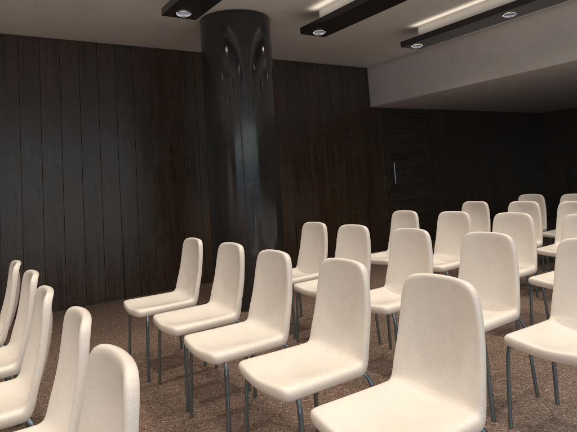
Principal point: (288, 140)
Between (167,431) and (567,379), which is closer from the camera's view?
(167,431)

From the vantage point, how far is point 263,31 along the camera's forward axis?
5418mm

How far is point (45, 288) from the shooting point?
7.31ft

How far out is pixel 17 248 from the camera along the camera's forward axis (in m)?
5.41

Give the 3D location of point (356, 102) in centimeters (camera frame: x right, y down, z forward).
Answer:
(116, -63, 841)

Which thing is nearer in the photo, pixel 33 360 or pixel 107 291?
pixel 33 360

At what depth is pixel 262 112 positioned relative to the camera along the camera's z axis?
17.3 feet

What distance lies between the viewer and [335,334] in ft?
7.99

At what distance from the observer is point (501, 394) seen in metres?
2.83

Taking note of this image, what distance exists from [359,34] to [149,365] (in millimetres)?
4715

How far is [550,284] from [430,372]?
6.67 ft

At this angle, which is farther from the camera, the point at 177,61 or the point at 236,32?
the point at 177,61

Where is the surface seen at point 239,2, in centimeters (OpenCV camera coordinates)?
(-51, -141, 508)

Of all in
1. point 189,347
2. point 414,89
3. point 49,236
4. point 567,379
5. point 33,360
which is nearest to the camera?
point 33,360

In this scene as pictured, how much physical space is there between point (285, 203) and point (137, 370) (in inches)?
246

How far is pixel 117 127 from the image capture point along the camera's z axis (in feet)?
20.2

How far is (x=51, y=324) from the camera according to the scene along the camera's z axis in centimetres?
213

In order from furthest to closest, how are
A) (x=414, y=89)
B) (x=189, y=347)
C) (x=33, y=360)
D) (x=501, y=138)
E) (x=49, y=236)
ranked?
(x=501, y=138)
(x=414, y=89)
(x=49, y=236)
(x=189, y=347)
(x=33, y=360)

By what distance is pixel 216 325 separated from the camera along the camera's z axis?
306 centimetres

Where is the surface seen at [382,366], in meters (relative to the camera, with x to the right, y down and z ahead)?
(0.64, 1.54, 3.35)

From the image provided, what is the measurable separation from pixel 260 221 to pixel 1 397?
10.3 ft

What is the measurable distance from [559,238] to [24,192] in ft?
18.8

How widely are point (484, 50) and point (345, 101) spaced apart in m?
2.39
